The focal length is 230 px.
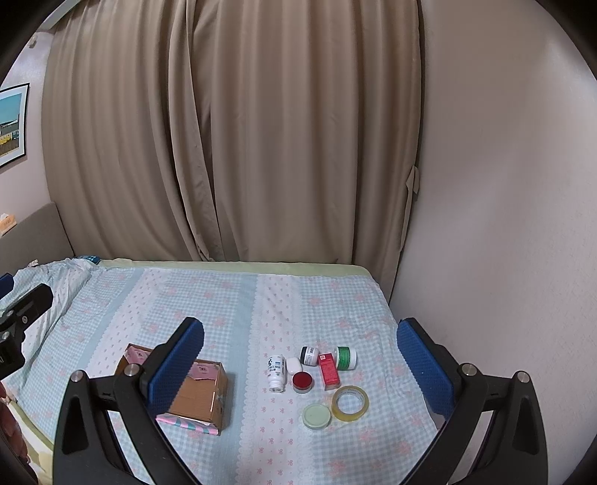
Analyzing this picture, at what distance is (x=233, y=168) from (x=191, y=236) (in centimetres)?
35.7

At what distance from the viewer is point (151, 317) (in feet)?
2.092

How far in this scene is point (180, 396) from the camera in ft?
1.439

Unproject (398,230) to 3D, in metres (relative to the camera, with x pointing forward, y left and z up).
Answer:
(0.882, -0.411, 0.089)

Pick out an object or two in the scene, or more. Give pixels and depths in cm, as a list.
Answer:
- red-lidded jar [302, 381]: 48.1 cm
- small white case [293, 365]: 54.8 cm
- pale green lid [316, 416]: 41.1 cm
- white pill bottle [276, 373]: 50.7 cm
- green-banded jar [346, 358]: 51.8 cm
- dark-capped jar [309, 354]: 53.7 cm

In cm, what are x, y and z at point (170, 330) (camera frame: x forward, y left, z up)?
(60.7, 40.0, -24.3)

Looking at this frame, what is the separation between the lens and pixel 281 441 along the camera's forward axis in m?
0.371

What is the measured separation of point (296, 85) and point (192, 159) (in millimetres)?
496

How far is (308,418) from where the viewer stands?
409 mm

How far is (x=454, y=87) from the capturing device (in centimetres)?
41.1

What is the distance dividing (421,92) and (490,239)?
576mm

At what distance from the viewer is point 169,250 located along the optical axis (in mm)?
963

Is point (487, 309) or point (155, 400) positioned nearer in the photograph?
point (155, 400)

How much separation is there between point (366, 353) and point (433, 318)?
11.46 inches

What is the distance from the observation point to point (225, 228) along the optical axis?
0.976 metres

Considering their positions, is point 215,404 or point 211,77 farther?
point 211,77

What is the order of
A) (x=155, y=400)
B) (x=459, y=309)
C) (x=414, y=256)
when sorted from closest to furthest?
1. (x=155, y=400)
2. (x=459, y=309)
3. (x=414, y=256)

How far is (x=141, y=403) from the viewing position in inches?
1.84
